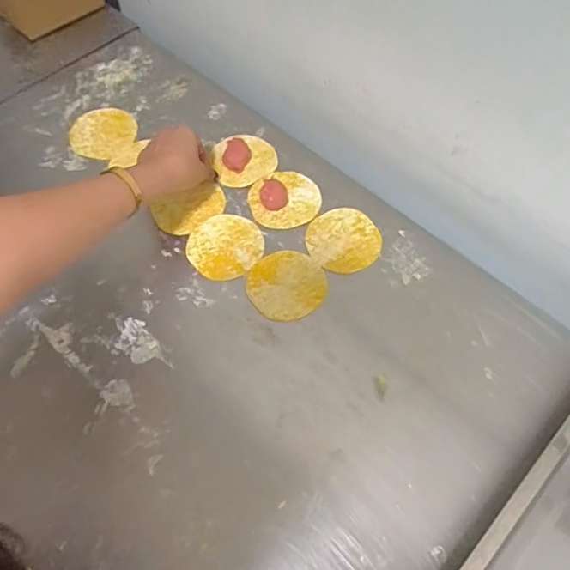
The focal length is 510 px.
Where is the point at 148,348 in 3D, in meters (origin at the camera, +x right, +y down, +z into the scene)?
(-0.137, 0.063, 0.513)

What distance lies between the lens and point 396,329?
529 mm

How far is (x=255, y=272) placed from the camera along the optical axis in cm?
55.8

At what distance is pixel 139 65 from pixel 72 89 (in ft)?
0.305

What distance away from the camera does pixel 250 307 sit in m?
0.536

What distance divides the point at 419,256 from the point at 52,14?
2.427 feet

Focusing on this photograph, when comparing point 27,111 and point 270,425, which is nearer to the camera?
point 270,425

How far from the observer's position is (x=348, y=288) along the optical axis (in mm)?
550

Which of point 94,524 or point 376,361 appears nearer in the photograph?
point 94,524

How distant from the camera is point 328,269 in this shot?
56.3cm

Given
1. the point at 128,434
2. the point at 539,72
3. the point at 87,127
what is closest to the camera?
the point at 128,434

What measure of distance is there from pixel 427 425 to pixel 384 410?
0.042m

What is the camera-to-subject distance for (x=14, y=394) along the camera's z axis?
488mm

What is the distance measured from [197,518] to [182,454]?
5.6 cm

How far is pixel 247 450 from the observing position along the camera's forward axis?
1.524 feet

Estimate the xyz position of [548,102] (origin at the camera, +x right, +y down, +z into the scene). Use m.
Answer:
(0.273, -0.189, 0.529)

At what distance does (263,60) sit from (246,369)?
2.335ft

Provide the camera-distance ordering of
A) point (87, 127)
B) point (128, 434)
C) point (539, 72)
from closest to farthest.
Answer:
point (128, 434) < point (539, 72) < point (87, 127)

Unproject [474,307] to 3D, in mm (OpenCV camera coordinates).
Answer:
(204, 24, 550)

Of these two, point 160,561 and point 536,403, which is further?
point 536,403

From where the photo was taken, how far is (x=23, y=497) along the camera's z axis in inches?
17.47

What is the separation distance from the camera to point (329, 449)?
467 mm

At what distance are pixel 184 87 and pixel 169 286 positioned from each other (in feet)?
0.978
